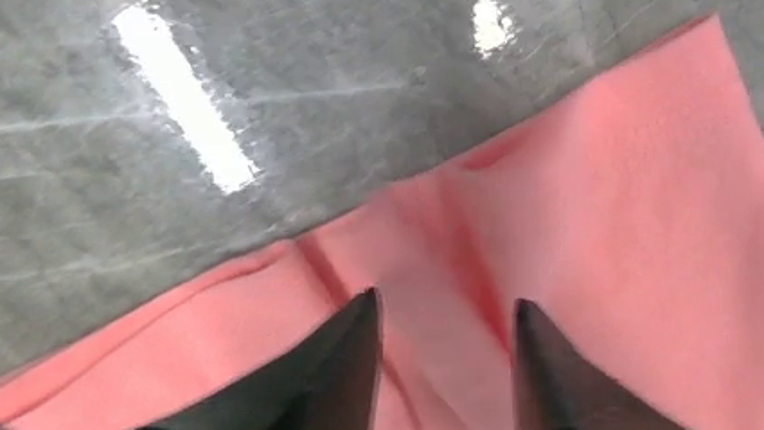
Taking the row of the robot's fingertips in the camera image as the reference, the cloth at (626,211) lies above it.
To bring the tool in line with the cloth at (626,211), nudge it right.
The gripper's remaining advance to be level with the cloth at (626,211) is 4 cm.
